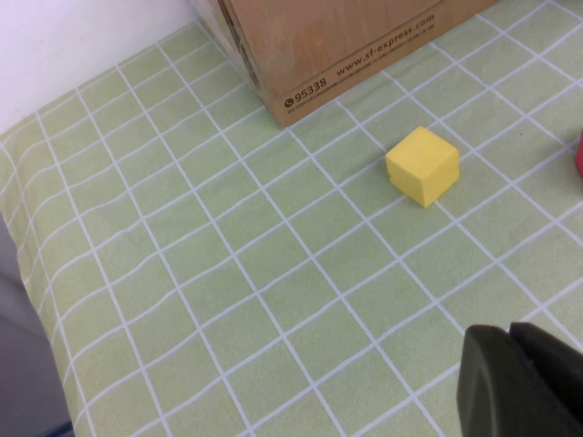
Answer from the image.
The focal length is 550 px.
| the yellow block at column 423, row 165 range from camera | 38.0 cm |
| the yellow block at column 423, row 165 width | 4.8 cm |
